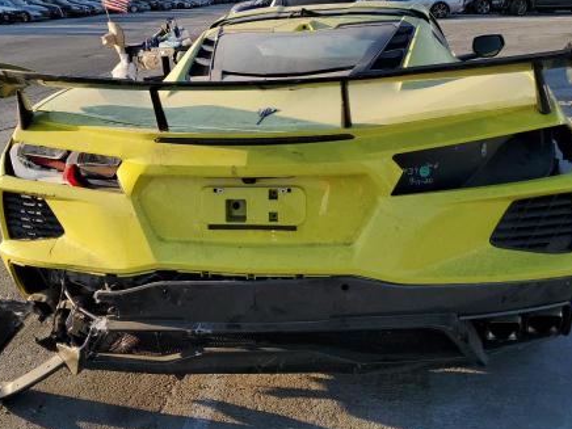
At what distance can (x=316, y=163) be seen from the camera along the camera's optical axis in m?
2.13

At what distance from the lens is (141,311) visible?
7.34 ft

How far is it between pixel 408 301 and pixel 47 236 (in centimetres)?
135

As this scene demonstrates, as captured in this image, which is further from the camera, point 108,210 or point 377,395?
point 377,395

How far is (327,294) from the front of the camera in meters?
2.15

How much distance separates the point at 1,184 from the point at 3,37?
26.3 meters

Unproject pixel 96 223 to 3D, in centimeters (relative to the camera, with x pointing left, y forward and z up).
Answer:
(68, 229, -3)

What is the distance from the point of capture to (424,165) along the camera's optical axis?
2203mm

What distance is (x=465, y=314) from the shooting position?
7.35 ft

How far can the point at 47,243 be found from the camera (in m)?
2.42

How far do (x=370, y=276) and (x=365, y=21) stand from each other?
91.6 inches

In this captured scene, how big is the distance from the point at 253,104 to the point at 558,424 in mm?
1713

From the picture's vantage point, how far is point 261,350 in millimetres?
2267

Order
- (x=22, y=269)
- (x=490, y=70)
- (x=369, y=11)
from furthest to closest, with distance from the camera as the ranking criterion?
(x=369, y=11) → (x=22, y=269) → (x=490, y=70)

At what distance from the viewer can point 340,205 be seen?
2.18m

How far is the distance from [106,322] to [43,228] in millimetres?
471

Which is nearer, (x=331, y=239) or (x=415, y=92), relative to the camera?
(x=331, y=239)

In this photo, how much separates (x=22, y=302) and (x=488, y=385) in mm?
1945

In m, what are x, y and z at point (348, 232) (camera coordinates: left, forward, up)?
(-0.21, 2.19, -0.06)

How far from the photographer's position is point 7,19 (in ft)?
117

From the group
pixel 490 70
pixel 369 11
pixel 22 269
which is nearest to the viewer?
pixel 490 70

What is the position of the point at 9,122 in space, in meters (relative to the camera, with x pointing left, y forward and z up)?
(3.82, 8.72, 1.27)

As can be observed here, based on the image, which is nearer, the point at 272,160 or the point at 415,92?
the point at 272,160
